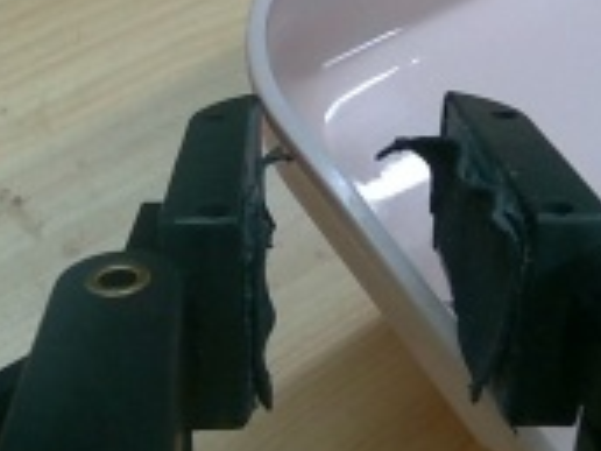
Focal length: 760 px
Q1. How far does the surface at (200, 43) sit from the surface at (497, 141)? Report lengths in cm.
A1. 16.3

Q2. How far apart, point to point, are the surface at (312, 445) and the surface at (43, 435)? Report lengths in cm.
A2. 14.6

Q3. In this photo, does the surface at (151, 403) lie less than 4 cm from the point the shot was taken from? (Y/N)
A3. N

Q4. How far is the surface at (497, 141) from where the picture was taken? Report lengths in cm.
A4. 9.8

